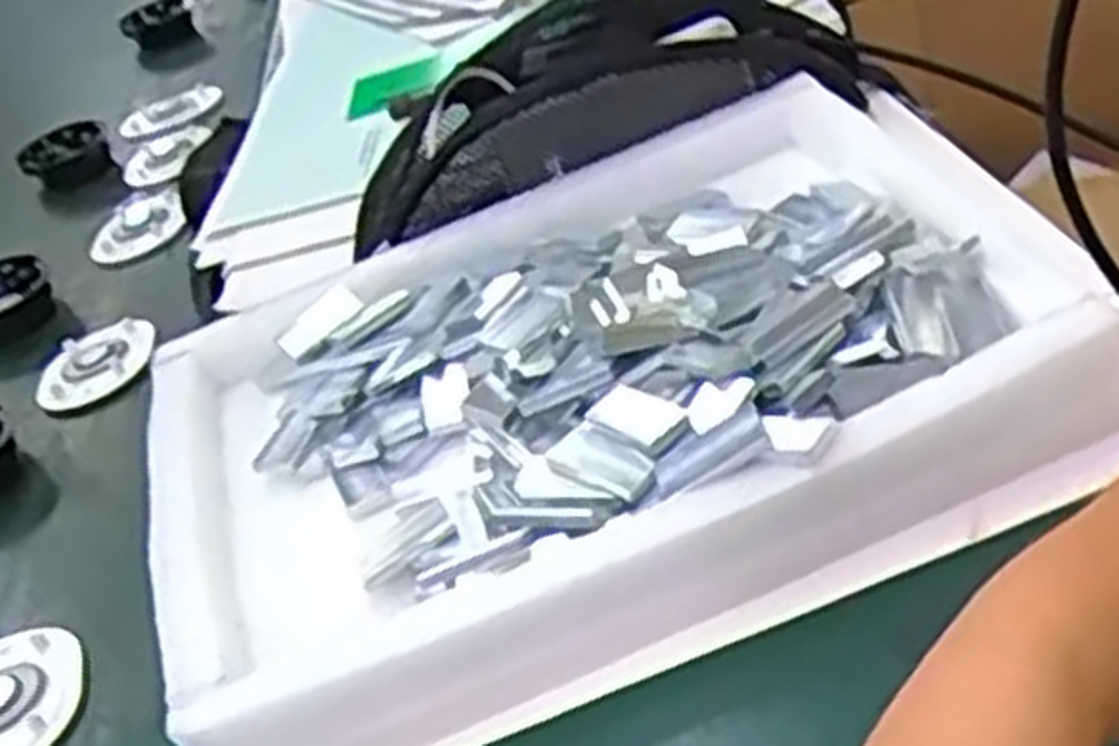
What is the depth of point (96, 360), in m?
0.788
